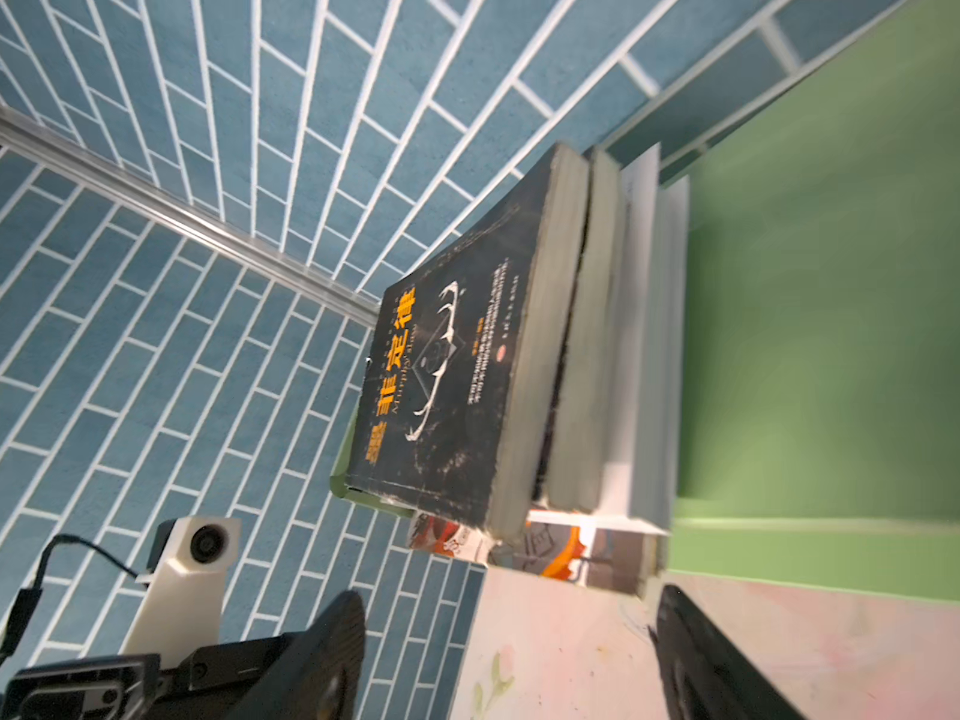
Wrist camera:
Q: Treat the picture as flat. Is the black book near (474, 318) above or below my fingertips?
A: above
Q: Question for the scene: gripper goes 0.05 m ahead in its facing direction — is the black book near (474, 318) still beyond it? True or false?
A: true
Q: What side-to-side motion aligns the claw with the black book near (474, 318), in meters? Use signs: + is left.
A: 0.010
